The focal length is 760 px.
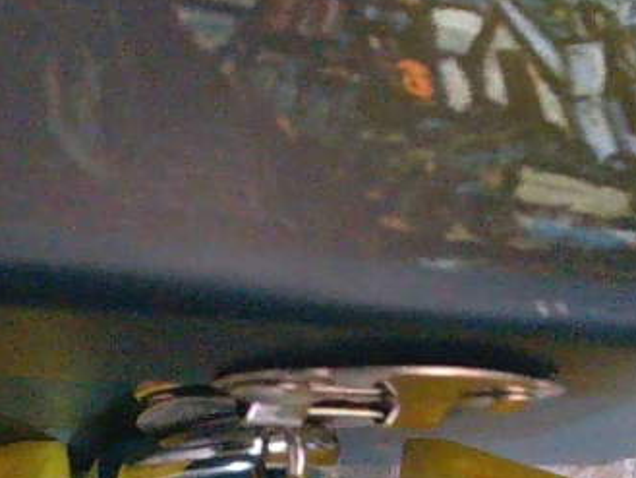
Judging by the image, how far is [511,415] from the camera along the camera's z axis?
0.084 metres

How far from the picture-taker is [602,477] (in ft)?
0.438

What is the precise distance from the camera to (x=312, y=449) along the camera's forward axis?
0.276 ft

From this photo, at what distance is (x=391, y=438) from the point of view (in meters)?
0.093

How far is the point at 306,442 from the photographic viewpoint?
0.082 m
